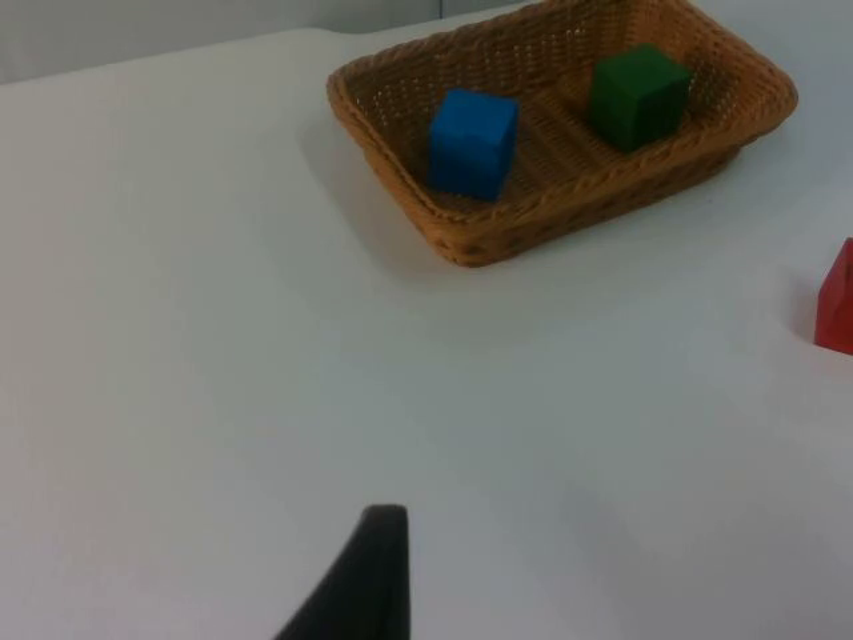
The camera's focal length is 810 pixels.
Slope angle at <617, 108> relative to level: 90 deg
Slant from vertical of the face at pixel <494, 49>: 18 deg
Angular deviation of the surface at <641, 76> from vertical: 87 deg
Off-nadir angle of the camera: 41 deg
